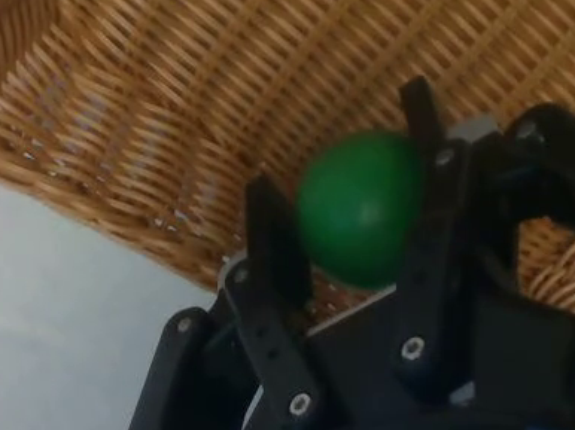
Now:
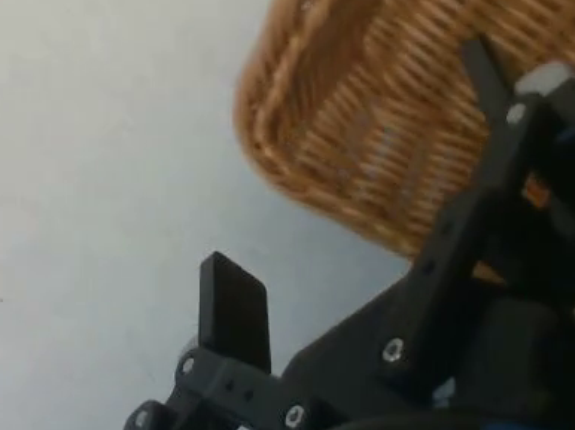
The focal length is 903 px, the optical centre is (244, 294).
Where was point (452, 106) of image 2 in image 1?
[156, 78]
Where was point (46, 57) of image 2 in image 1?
out of view
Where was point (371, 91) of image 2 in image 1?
[70, 56]
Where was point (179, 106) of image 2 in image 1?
out of view
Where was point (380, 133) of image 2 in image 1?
[81, 102]
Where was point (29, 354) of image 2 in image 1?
out of view
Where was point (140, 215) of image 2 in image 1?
out of view
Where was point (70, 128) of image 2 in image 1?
out of view
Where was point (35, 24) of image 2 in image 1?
out of view
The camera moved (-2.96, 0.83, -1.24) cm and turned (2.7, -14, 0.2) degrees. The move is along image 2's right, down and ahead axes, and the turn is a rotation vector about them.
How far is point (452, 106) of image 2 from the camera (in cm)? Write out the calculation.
In image 1: (156, 78)
Lens distortion: small
Without the rotation = (156, 78) rotated by (-2.7, 14, -0.2) degrees = (377, 121)
Shift in x = 377 − 452 = -75 px
Pixels from centre = 377 − 244 = 133 px
Depth = (focal length × move right − pixels from centre × move ahead) / shift = (903 × (-2.96) − 133 × (-1.24)) / (-75) = (-2672.88 − (-164.92)) / (-75) = -2507.96 / (-75) = 33.4 cm
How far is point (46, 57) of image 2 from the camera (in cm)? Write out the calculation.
In image 1: out of view, so can't triangulate
Depth by eye ≈ 36.5 cm
